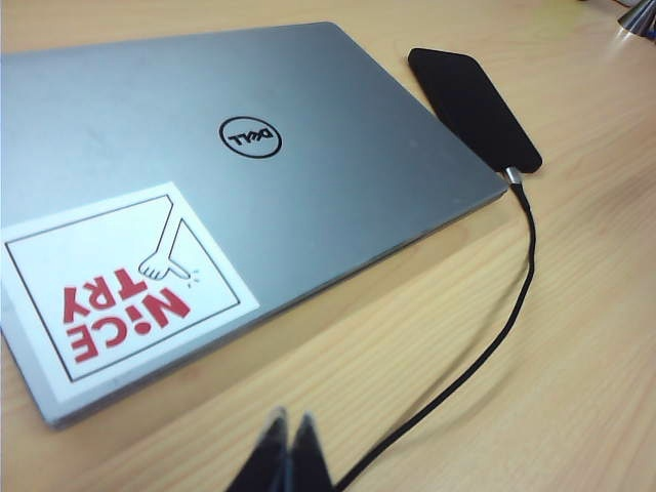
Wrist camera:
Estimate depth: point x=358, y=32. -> Approx. 48.2 centimetres.
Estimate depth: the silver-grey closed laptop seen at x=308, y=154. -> Approx. 30.9 centimetres.
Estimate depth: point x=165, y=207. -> Approx. 24.8 centimetres.
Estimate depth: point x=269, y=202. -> Approx. 27.3 centimetres.
